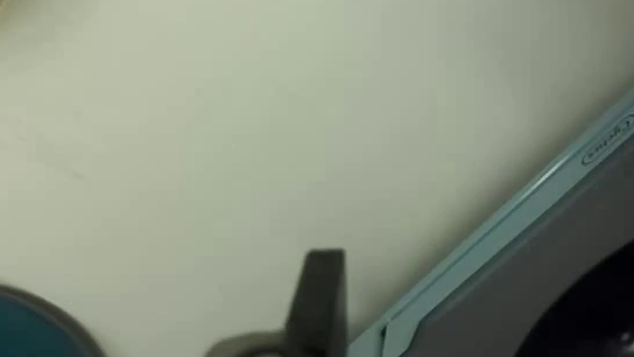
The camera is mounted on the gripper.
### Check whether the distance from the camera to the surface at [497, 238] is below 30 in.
yes

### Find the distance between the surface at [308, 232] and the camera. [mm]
390 mm

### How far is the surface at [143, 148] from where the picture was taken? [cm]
38.3 cm

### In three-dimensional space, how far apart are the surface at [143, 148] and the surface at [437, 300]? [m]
0.144 m

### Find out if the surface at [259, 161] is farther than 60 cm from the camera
no

